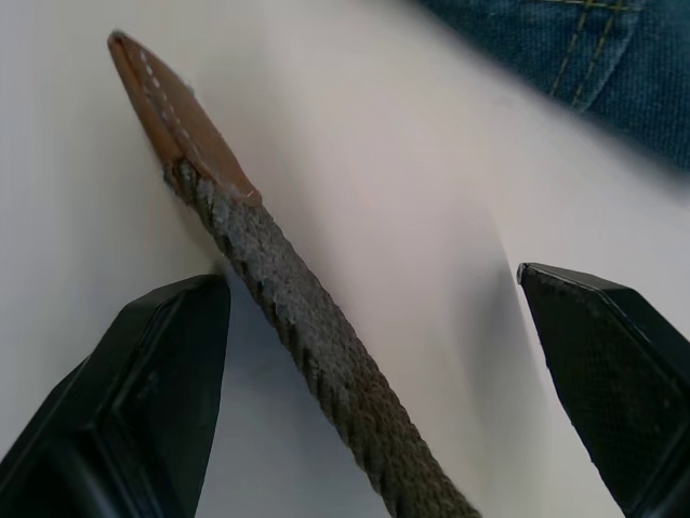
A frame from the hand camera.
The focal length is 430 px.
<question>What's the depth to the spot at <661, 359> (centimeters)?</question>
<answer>5.8</answer>
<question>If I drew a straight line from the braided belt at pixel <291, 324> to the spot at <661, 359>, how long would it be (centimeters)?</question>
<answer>5.3</answer>
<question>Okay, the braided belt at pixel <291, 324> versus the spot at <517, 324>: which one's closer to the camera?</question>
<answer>braided belt at pixel <291, 324></answer>
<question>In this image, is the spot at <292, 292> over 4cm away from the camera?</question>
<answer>yes</answer>
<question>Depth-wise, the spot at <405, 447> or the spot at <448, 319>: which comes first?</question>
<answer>spot at <405, 447></answer>
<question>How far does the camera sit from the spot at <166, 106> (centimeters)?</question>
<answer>7.1</answer>
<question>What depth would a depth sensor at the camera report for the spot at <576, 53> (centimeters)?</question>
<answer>10.7</answer>
